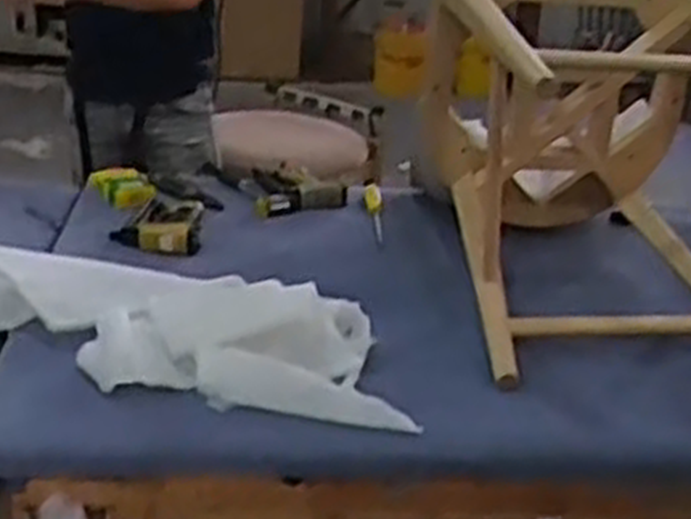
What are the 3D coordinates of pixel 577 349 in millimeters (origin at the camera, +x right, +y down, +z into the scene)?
(335, 130, 1593)

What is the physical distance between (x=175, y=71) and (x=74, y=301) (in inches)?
38.46

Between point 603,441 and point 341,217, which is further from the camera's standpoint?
point 341,217

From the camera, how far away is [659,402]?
1.448m

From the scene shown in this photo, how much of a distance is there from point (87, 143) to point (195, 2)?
41.9cm

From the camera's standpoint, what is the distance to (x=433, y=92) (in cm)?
186.6

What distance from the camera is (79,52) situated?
2329mm

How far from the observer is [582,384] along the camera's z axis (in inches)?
58.53

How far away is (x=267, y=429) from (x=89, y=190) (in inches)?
33.08

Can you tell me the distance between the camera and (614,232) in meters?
2.093

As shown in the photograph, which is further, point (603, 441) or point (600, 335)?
point (600, 335)

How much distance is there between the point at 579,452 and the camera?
4.371ft

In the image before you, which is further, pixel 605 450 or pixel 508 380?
pixel 508 380

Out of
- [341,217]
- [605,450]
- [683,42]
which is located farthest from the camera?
[341,217]

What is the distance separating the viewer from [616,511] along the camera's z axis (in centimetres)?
134.0

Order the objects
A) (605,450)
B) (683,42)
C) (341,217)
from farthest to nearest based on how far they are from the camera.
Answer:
1. (341,217)
2. (683,42)
3. (605,450)

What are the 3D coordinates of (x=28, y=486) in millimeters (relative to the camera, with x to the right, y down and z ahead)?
(-374, 269, 1367)

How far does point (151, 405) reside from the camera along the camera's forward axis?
1409 mm

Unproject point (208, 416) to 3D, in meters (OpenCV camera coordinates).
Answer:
(-0.167, 0.193, 1.390)

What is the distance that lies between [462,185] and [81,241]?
648 millimetres

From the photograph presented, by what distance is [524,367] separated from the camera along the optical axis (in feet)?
5.048

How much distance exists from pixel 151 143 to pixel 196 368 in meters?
1.097

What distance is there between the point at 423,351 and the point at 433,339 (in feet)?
0.101
